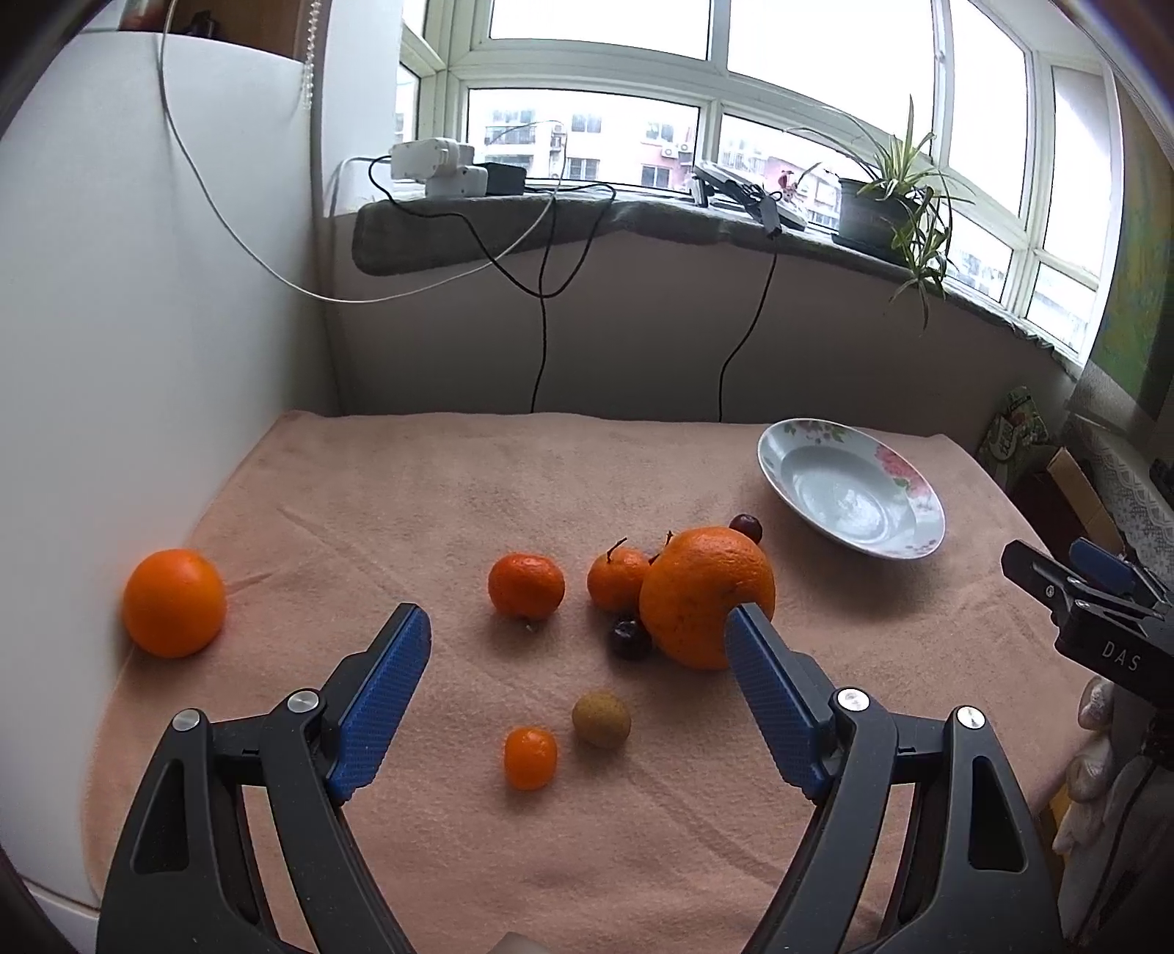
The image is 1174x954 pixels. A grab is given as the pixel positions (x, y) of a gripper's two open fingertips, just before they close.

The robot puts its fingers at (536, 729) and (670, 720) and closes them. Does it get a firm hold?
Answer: No

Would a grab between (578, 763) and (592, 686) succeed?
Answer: Yes

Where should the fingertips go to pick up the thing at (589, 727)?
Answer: [[549, 712], [650, 738]]

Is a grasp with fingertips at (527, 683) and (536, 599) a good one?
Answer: No

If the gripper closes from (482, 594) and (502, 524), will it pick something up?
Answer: No

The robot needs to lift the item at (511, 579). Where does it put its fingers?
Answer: [[469, 590], [583, 582]]

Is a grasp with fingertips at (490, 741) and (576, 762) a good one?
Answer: Yes

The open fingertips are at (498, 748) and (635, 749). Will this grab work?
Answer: No

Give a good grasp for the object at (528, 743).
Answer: [[481, 756], [580, 765]]

